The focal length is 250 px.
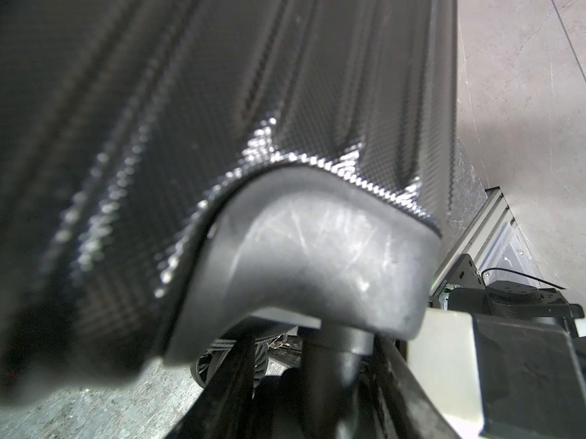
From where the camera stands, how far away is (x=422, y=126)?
0.060 metres

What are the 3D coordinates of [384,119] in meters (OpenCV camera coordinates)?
(0.023, -0.023, 0.058)

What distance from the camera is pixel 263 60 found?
0.053 m

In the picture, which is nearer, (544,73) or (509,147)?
(544,73)

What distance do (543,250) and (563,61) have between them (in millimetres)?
368

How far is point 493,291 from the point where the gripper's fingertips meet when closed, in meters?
0.315

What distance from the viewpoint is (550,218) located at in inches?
18.68

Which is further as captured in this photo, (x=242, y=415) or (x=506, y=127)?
(x=506, y=127)

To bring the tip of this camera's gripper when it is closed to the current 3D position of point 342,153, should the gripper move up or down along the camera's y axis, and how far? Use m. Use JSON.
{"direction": "up", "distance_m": 0.062}

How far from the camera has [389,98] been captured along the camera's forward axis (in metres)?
0.059

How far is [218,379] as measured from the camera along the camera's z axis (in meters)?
0.075

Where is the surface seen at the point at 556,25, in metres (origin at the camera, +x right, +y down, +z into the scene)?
(0.406, -0.280, 0.338)

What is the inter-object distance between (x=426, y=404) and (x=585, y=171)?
61.0cm

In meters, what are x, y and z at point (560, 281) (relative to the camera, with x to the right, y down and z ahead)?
(0.615, 0.134, 0.521)

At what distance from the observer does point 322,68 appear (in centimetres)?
5.6

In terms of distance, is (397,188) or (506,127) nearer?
(397,188)

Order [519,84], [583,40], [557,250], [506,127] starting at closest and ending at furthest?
1. [583,40]
2. [519,84]
3. [506,127]
4. [557,250]

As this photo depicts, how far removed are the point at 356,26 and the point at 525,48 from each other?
1.781 ft

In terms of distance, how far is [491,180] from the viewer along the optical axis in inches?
20.28

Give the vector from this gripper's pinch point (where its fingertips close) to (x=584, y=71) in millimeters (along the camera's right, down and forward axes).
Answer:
(446, -264, 245)

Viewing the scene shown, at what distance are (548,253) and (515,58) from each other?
1.315 feet

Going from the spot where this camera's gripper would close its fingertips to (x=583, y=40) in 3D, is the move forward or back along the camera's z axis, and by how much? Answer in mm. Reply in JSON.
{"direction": "forward", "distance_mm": 230}

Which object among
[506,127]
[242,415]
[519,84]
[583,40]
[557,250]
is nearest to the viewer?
[242,415]

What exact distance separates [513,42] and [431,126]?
53.7 centimetres

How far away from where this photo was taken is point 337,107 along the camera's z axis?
56 millimetres

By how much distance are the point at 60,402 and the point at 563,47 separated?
2.351 feet

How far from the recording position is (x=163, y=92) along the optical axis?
0.049 metres
